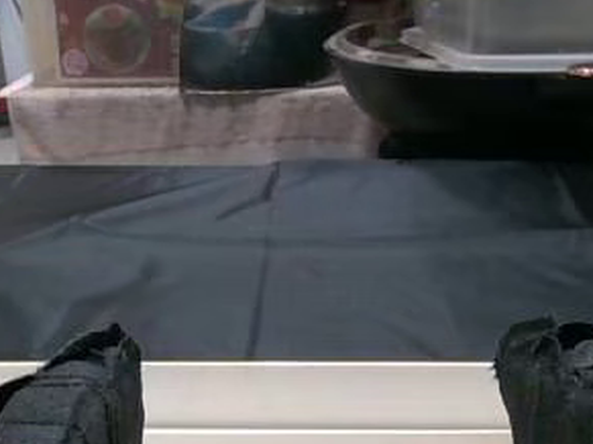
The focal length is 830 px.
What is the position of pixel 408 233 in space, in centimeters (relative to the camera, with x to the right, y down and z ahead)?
(8.1, 0.9, 60.7)

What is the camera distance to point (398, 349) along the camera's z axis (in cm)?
45.3

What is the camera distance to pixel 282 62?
109.3cm

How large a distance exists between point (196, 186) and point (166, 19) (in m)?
0.443

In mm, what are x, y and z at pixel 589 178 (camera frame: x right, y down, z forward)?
(246, -36, 710)

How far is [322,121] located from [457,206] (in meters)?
0.454

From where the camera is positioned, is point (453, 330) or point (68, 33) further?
point (68, 33)

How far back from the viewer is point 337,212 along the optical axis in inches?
25.34

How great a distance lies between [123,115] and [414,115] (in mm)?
438

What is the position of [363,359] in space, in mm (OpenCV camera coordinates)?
(36, 74, 444)

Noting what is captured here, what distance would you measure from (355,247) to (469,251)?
78 millimetres

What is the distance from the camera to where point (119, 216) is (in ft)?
2.121

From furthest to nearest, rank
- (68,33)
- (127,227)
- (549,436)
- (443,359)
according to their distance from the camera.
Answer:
1. (68,33)
2. (127,227)
3. (443,359)
4. (549,436)

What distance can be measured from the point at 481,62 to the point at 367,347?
0.368 meters

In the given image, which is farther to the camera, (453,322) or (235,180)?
(235,180)

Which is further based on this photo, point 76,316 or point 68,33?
point 68,33

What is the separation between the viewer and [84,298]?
515mm

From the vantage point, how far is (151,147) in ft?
3.616

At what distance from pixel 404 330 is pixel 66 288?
218 millimetres

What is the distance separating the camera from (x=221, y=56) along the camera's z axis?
107.0cm

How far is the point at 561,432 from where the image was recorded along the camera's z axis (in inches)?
3.41

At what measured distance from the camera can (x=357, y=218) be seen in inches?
24.95

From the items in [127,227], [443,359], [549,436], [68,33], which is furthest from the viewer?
[68,33]
